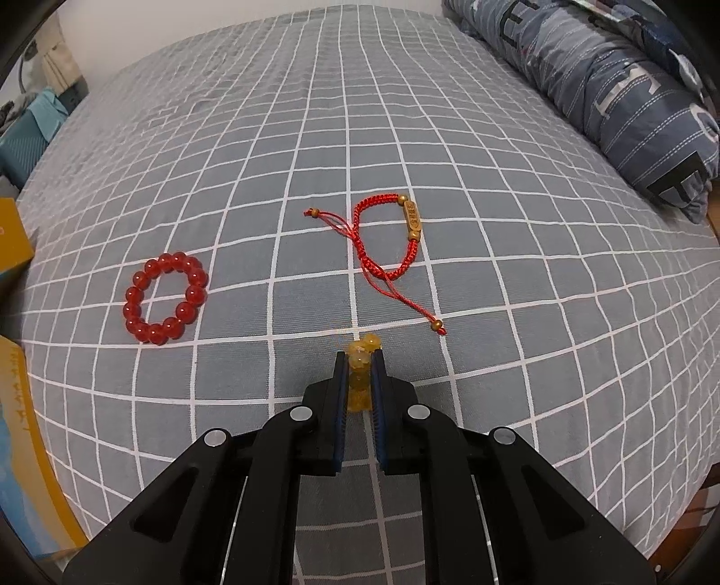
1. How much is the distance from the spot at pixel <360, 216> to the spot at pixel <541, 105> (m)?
0.506m
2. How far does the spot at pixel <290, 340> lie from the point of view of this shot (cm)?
15.1cm
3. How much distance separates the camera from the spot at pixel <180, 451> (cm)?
11.8cm
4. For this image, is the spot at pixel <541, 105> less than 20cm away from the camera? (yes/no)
No
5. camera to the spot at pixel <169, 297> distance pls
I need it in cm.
16.3cm
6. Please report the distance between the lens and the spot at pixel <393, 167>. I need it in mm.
224mm
